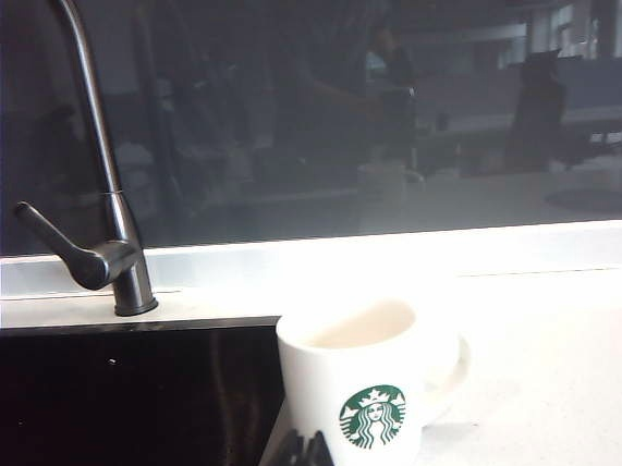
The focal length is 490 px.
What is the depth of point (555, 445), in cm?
30.5
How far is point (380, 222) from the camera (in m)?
0.624
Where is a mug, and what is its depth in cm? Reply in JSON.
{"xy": [362, 359], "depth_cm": 25.4}
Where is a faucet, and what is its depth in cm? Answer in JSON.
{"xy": [114, 261], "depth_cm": 52.5}
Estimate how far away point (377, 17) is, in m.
0.554
